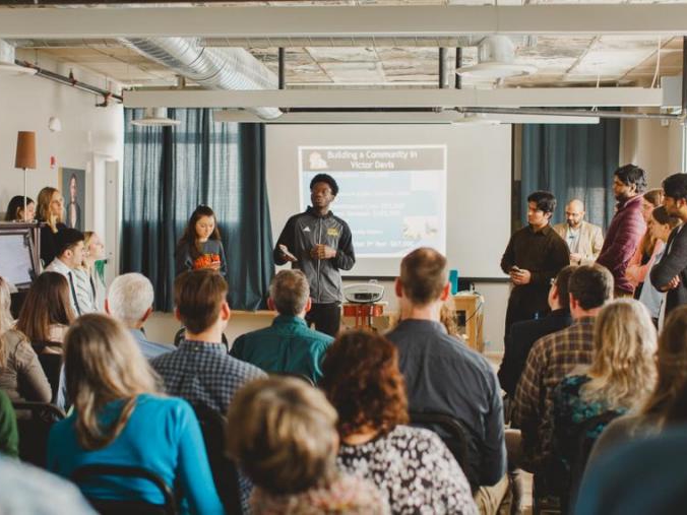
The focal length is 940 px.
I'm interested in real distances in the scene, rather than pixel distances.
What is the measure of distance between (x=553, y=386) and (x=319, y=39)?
379 centimetres

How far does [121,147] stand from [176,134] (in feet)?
2.26

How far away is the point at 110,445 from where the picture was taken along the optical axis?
7.14 ft

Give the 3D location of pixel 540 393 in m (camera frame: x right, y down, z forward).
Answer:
(0.69, 0.48, 3.33)

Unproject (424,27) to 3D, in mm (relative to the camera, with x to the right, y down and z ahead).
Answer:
(438, -1246, 5112)

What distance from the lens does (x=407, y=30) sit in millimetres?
5150

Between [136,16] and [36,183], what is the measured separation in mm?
4083

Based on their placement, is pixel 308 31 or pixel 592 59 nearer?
pixel 308 31

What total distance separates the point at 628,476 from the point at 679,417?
9.8 inches

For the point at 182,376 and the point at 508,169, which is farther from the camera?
the point at 508,169

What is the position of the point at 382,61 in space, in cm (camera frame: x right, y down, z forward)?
(39, -197, 947)

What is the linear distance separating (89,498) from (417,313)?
3.95 feet

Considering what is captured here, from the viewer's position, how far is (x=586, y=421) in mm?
2721

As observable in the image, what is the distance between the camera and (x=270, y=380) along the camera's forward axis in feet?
4.79

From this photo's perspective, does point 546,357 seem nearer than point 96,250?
Yes

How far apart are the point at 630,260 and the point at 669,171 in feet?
17.6

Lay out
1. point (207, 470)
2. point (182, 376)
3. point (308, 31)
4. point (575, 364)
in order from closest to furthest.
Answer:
1. point (207, 470)
2. point (182, 376)
3. point (575, 364)
4. point (308, 31)

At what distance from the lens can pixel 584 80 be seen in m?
10.8

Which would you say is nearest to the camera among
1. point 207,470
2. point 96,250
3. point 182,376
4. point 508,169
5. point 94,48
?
point 207,470

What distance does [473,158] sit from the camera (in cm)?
1098

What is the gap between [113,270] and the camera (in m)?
11.5

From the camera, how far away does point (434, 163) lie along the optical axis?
10.9m

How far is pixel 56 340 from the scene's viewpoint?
4208 mm
